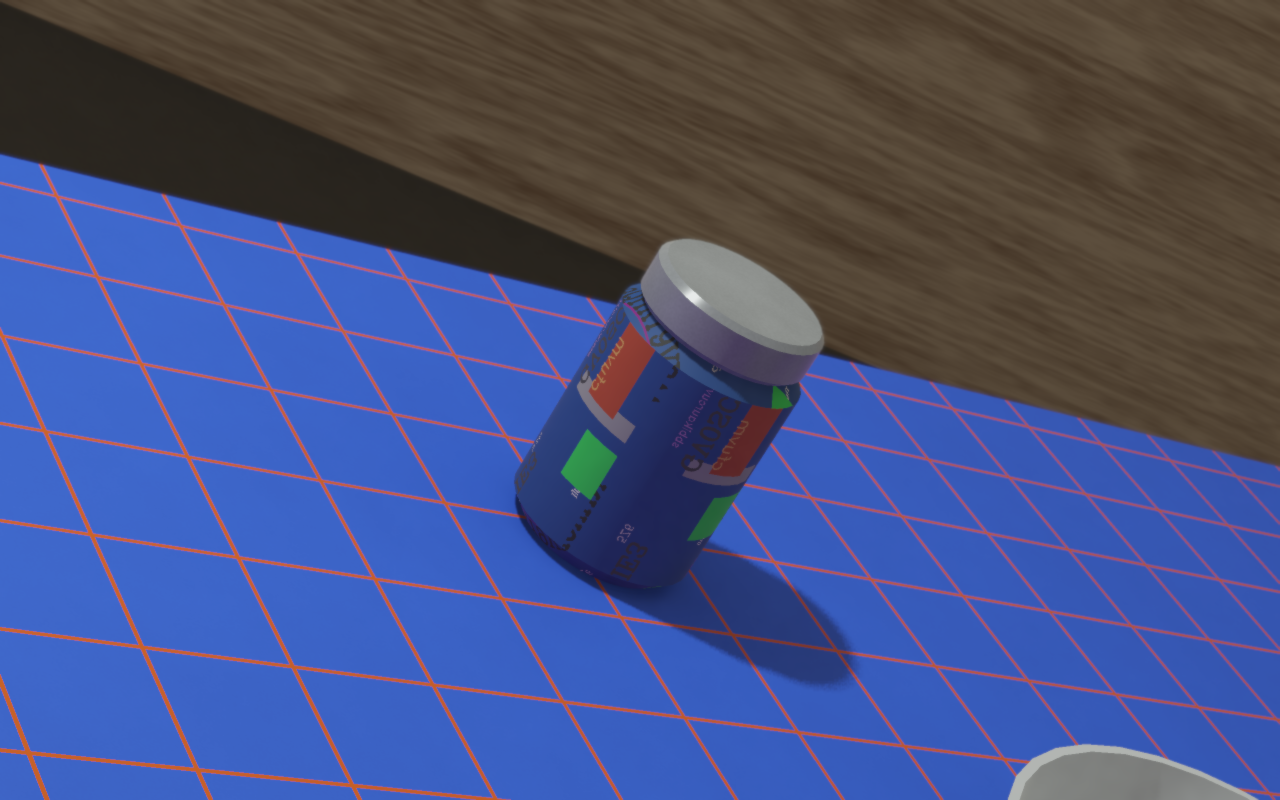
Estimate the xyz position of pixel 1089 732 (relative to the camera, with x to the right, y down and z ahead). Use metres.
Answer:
(0.150, 0.111, 0.938)

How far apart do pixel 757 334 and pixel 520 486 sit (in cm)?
9.4

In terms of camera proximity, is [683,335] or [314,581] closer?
[314,581]

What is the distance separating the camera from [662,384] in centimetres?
81.8

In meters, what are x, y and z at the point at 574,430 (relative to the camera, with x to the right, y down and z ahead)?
(-0.020, 0.009, 0.837)

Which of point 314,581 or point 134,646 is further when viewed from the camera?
point 314,581

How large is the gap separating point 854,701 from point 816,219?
2.871 m

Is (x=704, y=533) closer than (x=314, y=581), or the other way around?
(x=314, y=581)

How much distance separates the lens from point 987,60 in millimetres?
3635

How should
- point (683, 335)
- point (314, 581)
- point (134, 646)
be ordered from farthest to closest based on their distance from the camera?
point (683, 335) → point (314, 581) → point (134, 646)

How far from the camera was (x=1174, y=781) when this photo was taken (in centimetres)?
82.1

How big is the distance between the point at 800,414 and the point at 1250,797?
0.266 m

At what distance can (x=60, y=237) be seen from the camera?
856mm

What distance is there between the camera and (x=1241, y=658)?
1.061 m

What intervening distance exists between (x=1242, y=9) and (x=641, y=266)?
0.852 meters

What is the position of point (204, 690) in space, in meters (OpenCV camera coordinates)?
(-0.108, 0.072, 0.696)

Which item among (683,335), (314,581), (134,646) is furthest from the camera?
(683,335)

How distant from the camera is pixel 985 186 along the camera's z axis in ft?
12.248

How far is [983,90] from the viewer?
3.657 m

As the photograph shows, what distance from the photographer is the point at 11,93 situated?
3178 mm

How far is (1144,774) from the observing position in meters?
0.816

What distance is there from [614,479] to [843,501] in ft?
0.593

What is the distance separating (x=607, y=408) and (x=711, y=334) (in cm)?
4.1
